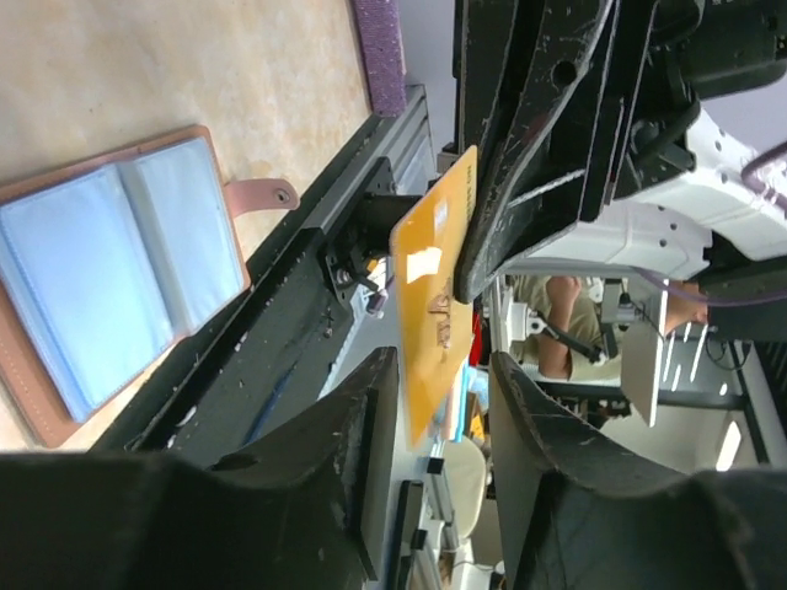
does the gripper's pointing line pass within 0.6 inches of the yellow-orange credit card at pixel (x=428, y=234)
No.
if the hand moves 0.4 inches straight ahead, does it still fall short of the yellow-orange credit card at pixel (x=428, y=234)
Yes.
